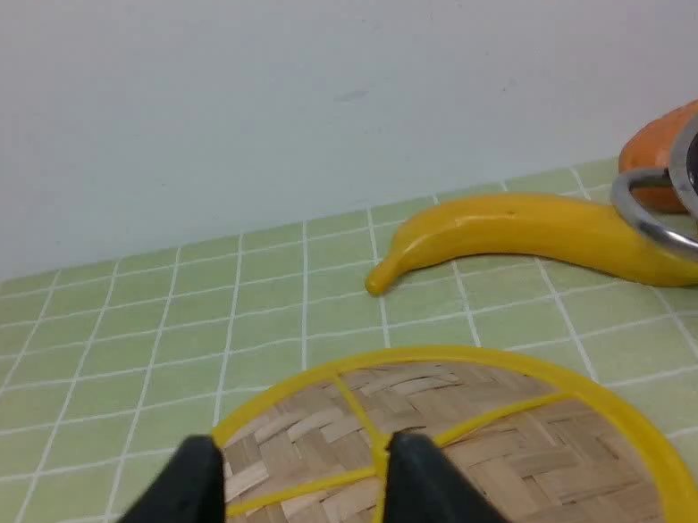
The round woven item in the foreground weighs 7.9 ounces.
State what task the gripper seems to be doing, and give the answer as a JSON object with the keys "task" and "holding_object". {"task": "moving objects around on a tiled counter, possibly to or from a round woven tray", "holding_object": "none visible"}
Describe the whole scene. A counter with pale green square tiles and light grout lines stands against a plain light wall. A round woven piece with a yellow rim is in the foreground, with a yellow banana behind it and part of an orange object and a grey metallic item at the right edge. Two dark, blurry gripper fingers show at the bottom.
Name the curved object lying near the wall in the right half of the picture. It is a yellow banana, possibly a toy one.
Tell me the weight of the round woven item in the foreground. The round woven item weighs 7.9 ounces.
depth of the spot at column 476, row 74 about 509 mm
